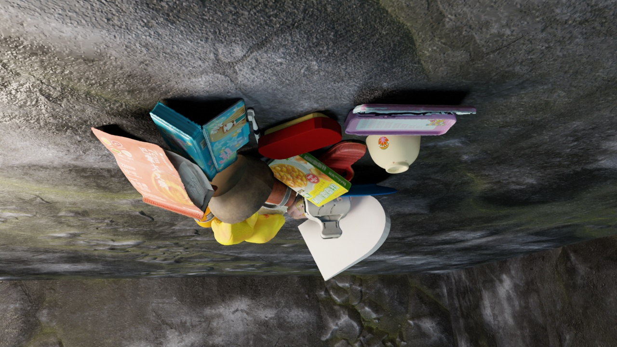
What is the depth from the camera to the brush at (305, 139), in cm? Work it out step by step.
Edges: (258, 150), (340, 125)
Real size parallel to the image plane ~ 16.9 cm
Apparent size = sqrt((340 - 258)**2 + (150 - 125)**2) = 86 px
Focal length ~ 440 px
Distance from the camera = focal length * real size / apparent size = 440 * 16.9 / 86 = 86.5 cm
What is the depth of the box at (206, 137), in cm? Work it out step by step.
Edges: (154, 123), (248, 124)
Real size parallel to the image plane ~ 18.0 cm
Apparent size = sqrt((248 - 154)**2 + (124 - 123)**2) = 94 px
Distance from the camera = focal length * real size / apparent size = 440 * 18.0 / 94 = 84.3 cm
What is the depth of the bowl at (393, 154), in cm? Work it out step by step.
Edges: (366, 145), (420, 145)
Real size parallel to the image plane ~ 11.6 cm
Apparent size = 420 - 366 = 54 px
Distance from the camera = focal length * real size / apparent size = 440 * 11.6 / 54 = 94.5 cm
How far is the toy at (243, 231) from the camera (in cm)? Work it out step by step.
Edges: (211, 226), (284, 222)
Real size parallel to the image plane ~ 20.5 cm
Apparent size = sqrt((284 - 211)**2 + (226 - 222)**2) = 73 px
Distance from the camera = focal length * real size / apparent size = 440 * 20.5 / 73 = 123.6 cm
